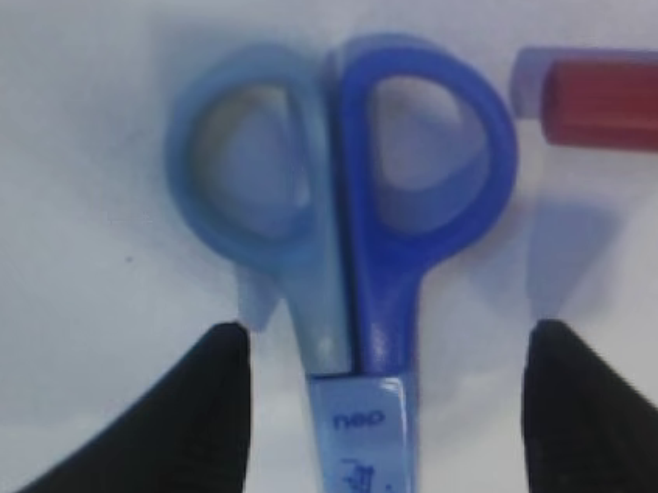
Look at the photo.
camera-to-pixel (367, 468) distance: 139 mm
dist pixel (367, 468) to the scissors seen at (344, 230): 45 mm
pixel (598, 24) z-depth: 108 mm
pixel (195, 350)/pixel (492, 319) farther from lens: pixel (492, 319)
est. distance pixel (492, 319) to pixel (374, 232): 30 mm
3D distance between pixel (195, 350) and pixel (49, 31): 51 mm
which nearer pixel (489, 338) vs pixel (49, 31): pixel (49, 31)
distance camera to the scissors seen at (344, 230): 121 mm
